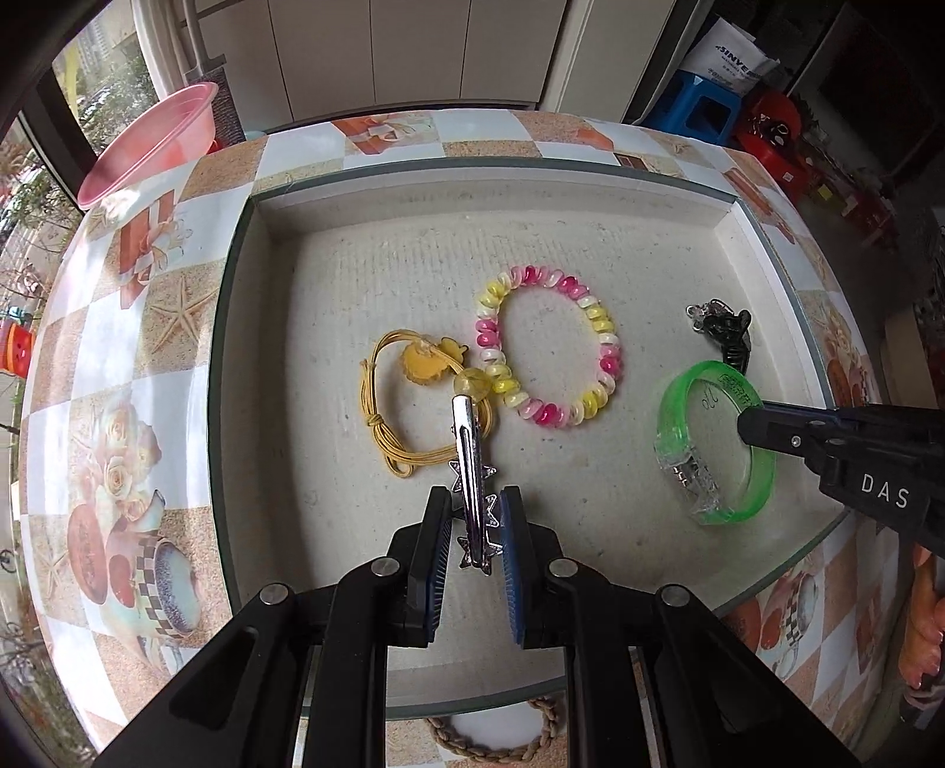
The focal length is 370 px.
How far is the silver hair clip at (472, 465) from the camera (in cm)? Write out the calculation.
Physical size ≈ 6.5 cm
Edge pixels: (465, 395), (483, 572)
Size in the image = sqrt((483 - 465)^2 + (572 - 395)^2) = 178 px
Depth = focal length * physical size / size in the image = 370 * 6.5 / 178 = 13.5 cm
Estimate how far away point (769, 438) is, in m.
0.128
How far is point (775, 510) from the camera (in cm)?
14.6
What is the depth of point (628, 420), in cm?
14.7
